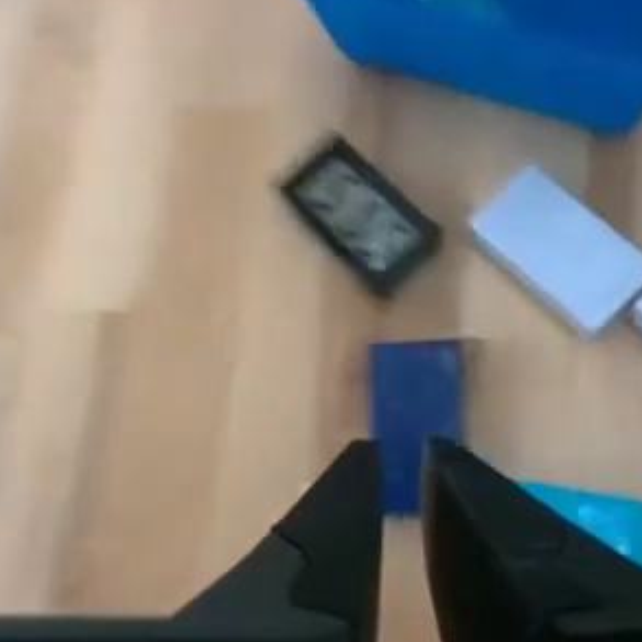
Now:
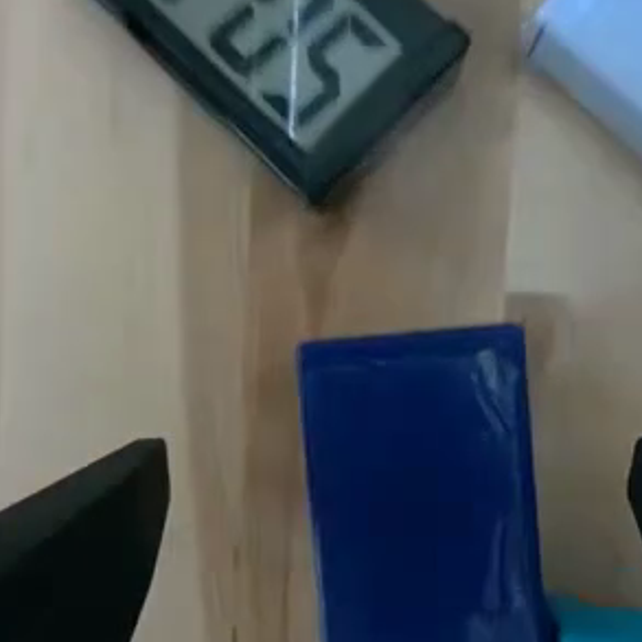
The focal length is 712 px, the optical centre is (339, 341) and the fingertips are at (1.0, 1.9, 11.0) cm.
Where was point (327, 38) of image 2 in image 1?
[387, 229]
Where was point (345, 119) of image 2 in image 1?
[393, 260]
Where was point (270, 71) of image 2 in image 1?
[364, 240]
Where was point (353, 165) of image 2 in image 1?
[397, 278]
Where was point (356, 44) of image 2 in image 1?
[398, 232]
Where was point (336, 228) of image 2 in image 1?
[386, 304]
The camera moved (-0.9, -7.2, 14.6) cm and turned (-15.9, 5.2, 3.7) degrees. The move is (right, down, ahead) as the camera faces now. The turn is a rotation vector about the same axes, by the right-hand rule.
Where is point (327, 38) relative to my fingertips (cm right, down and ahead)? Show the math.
Match in image 1: (387, 229)
Lens distortion: small
With the camera's turn undone = (387, 229) rotated by (15.9, -5.2, -3.7) degrees = (309, 11)
Shift in y = 11 - 38 = -27 px
Pixels from centre = 11 - 341 = -330 px
Depth = (focal length · move down - pixels from centre · move ahead) / shift = (712 · (-7.2) - (-330) · 14.6) / (-27) = (-5126.4 - (-4818)) / (-27) = -308.4 / (-27) = 11.4 cm
Right of the camera = (x - centre x) · depth / focal length = (327 - 339) · 11.4 / 712 = -0.2 cm
Down from the camera = (y - centre y) · depth / focal length = (38 - 341) · 11.4 / 712 = -4.9 cm
From the fingertips = (right, down, depth) - fingertips = (-0.2, -4.9, 11.4) - (1.0, 1.9, 11.0) = (-1.2, -6.8, 0.4) cm
Between the fingers? no
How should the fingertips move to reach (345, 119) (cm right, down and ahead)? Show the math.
Match in image 1: (393, 260)
Lens distortion: small
With the camera's turn undone = (393, 260) rotated by (15.9, -5.2, -3.7) degrees = (317, 47)
Shift in y = 47 - 119 = -72 px
Pixels from centre = 47 - 341 = -294 px
Depth = (focal length · move down - pixels from centre · move ahead) / shift = (712 · (-7.2) - (-294) · 14.6) / (-72) = (-5126.4 - (-4292.4)) / (-72) = -834 / (-72) = 11.6 cm
Right of the camera = (x - centre x) · depth / focal length = (345 - 339) · 11.6 / 712 = 0.1 cm
Down from the camera = (y - centre y) · depth / focal length = (119 - 341) · 11.6 / 712 = -3.6 cm
From the fingertips = (right, down, depth) - fingertips = (0.1, -3.6, 11.6) - (1.0, 1.9, 11.0) = (-0.9, -5.5, 0.6) cm
Between the fingers? no
